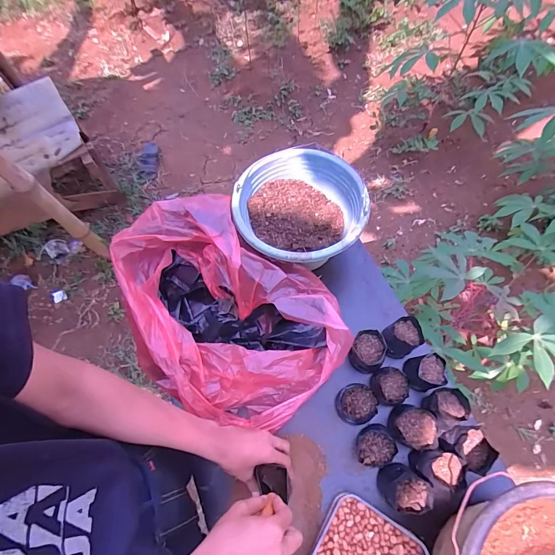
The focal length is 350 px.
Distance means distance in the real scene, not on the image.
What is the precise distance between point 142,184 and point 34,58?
1.108 m

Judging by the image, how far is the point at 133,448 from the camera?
0.443 meters

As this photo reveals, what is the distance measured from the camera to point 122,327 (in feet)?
4.953

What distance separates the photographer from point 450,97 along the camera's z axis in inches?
79.69

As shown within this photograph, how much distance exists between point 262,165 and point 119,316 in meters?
1.114

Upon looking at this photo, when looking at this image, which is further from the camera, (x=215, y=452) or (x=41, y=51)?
(x=41, y=51)

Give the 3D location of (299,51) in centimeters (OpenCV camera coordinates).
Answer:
(14.9, -152.7, 233.8)

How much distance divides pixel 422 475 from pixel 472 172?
1771 millimetres

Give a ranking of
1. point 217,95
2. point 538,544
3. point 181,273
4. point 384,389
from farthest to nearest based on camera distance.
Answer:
point 217,95, point 181,273, point 384,389, point 538,544

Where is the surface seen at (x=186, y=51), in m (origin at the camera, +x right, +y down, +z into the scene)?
(-0.587, -1.466, 2.245)

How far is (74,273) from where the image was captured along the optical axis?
159.7 cm

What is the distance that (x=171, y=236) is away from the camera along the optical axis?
2.037 feet

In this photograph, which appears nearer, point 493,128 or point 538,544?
point 538,544

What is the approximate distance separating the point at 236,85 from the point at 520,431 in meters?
2.259

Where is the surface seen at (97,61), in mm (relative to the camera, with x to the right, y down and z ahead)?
(-1080, -1296, 2079)

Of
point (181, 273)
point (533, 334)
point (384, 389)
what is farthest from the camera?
point (533, 334)

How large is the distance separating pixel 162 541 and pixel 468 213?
1.792 meters

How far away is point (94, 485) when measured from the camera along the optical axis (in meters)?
0.347

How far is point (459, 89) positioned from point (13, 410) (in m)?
2.447

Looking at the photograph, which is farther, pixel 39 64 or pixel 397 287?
pixel 39 64

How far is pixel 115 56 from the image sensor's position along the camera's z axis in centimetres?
216.7

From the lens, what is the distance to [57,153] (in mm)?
1359

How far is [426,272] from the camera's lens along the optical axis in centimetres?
103.5
